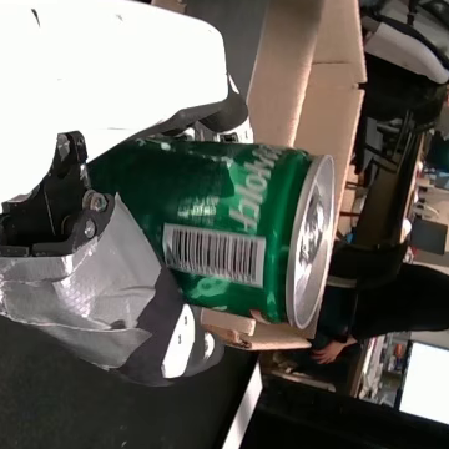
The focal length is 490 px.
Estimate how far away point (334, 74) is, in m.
0.40
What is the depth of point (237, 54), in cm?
26.3
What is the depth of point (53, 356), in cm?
24.4
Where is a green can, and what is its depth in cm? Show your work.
Location: (236, 216)
Opposite edges: (192, 304), (221, 144)
Apparent size = √((221 − 192)² + (304 − 144)²) = 163 px
Actual size ≈ 4.8 cm
Depth = focal length × actual size ÷ apparent size = 490 × 4.8 ÷ 163 = 14.4 cm
